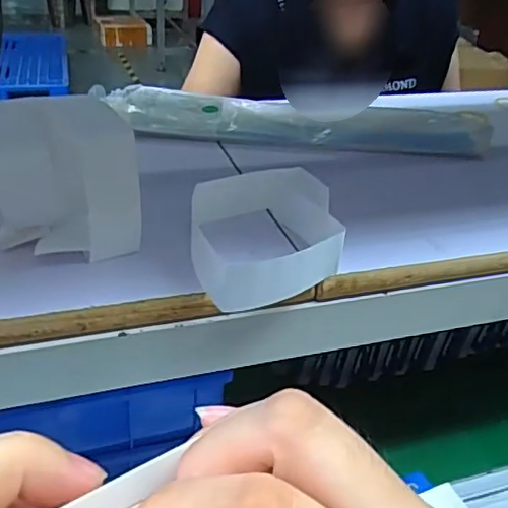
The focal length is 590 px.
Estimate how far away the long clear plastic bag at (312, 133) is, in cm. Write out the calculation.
Opposite edges: (87, 92), (493, 126)
Physical size: about 35.4 cm
Size in the image = sqrt((493 - 87)^2 + (126 - 92)^2) = 407 px
Depth = focal length * physical size / size in the image = 590 * 35.4 / 407 = 51.3 cm
